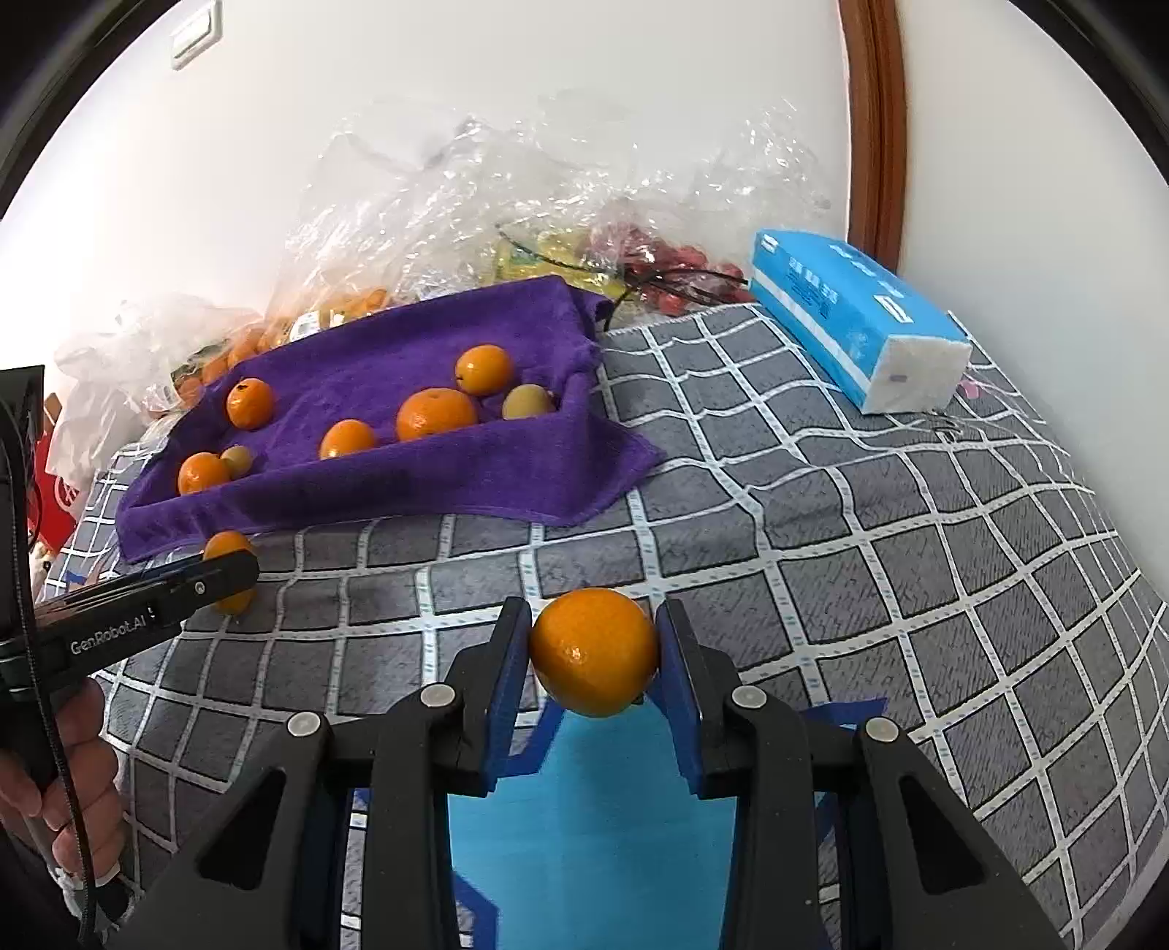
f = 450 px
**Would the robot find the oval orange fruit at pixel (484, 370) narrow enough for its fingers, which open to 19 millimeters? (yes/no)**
No

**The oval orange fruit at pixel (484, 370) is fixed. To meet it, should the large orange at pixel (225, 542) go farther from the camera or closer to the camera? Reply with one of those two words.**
farther

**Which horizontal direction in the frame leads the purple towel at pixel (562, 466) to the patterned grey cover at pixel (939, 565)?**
right

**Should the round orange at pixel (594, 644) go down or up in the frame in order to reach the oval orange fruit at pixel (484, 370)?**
up

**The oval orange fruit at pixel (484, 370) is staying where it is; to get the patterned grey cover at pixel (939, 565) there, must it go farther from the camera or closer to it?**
farther

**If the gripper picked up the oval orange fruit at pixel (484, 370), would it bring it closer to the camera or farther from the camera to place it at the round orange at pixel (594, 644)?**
closer

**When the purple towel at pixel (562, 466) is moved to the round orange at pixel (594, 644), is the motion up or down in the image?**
down

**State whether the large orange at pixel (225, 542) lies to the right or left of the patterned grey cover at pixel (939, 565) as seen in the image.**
left

